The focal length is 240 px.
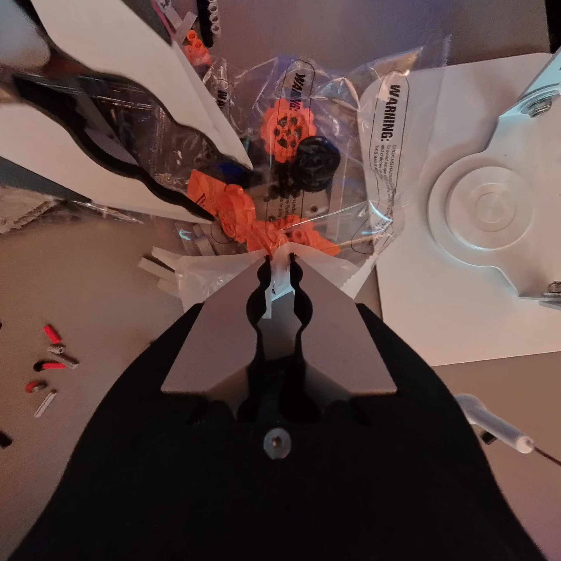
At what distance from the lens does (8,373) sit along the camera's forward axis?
19.1cm

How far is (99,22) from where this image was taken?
0.08 metres

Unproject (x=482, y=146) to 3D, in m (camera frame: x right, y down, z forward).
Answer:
(0.154, -0.103, 0.180)

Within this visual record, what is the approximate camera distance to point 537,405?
184mm

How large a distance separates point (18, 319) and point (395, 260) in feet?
1.00

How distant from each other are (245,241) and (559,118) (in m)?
0.25

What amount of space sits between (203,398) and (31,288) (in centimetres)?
22.3

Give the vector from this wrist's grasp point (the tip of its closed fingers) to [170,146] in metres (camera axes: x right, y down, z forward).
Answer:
(-0.086, -0.090, 0.031)

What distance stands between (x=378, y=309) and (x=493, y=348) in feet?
0.30

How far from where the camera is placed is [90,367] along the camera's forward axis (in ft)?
0.62

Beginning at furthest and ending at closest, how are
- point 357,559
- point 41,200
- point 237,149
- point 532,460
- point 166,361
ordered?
point 532,460, point 41,200, point 237,149, point 166,361, point 357,559

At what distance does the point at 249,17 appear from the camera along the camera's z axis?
18.6 cm

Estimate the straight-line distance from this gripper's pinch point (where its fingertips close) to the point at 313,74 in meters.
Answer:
0.13

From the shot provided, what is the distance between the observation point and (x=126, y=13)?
0.08m

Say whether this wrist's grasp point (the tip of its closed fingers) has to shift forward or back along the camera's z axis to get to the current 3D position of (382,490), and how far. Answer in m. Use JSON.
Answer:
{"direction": "back", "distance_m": 0.109}

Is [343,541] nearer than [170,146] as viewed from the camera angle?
Yes

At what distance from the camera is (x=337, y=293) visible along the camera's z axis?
10.0 cm

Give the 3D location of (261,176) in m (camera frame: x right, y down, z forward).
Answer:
(-0.013, -0.071, 0.161)

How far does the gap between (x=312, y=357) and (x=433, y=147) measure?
7.80 inches

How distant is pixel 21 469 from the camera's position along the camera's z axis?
0.19 m

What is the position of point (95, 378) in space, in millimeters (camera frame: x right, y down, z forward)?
(-149, 79, 190)

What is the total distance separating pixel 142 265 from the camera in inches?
7.20

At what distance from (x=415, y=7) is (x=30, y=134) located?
272mm

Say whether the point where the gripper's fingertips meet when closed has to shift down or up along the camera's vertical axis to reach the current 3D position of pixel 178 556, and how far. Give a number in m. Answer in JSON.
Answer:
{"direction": "down", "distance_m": 0.058}

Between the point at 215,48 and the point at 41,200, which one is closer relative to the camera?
the point at 41,200

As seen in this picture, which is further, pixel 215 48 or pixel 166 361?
pixel 215 48

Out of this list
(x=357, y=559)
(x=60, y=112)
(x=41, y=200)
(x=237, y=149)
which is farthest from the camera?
(x=41, y=200)
